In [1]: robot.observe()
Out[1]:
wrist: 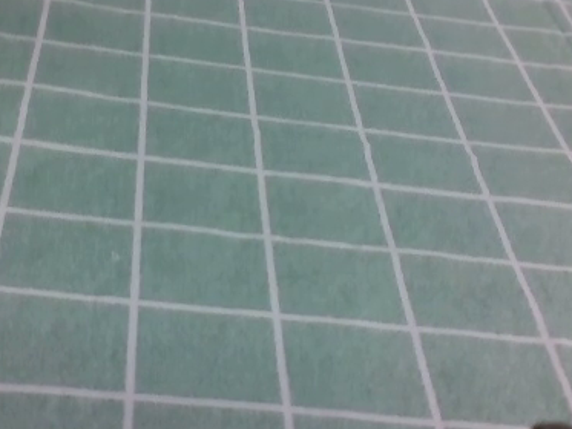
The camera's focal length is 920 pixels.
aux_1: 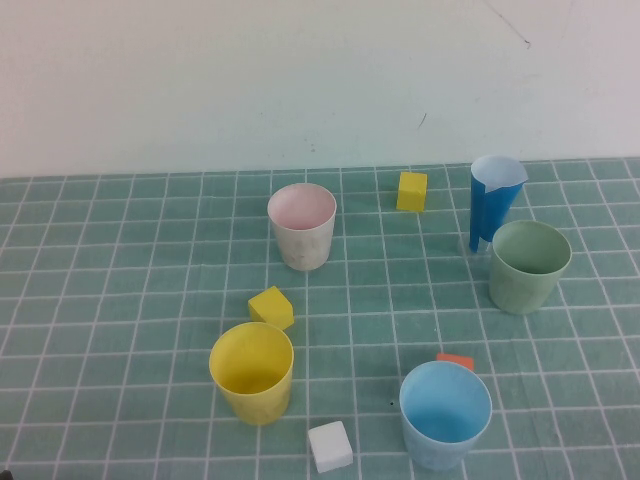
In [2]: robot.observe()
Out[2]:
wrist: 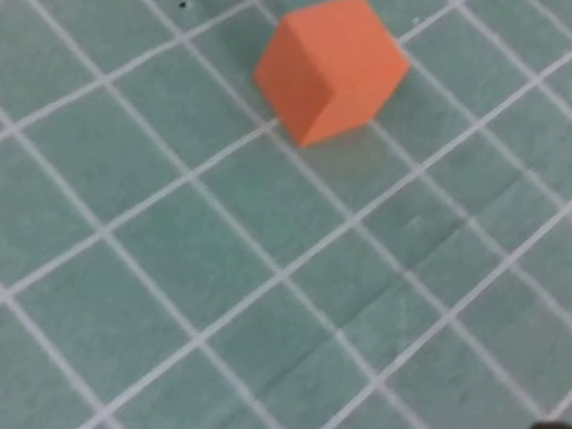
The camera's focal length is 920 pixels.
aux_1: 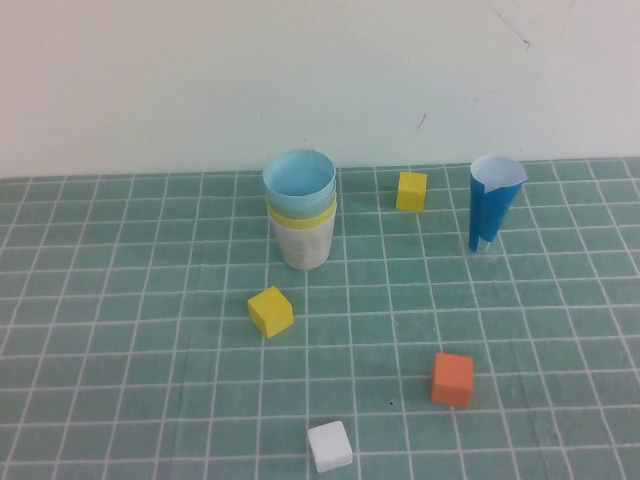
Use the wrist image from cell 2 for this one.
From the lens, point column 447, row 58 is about 403 millimetres away.
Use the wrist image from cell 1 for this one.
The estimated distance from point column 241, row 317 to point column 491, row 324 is 95 millimetres.
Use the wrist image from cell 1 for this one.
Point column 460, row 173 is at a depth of 420 millimetres.
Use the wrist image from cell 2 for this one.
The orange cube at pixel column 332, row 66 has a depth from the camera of 327 millimetres.
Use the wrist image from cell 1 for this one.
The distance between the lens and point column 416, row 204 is 394 millimetres.
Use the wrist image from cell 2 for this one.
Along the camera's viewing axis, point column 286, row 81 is 343 millimetres out.
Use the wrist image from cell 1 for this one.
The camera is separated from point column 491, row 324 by 346 millimetres.
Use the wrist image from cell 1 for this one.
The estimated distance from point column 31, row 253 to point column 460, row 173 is 198 millimetres.
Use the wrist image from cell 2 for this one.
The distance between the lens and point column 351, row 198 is 350 millimetres.
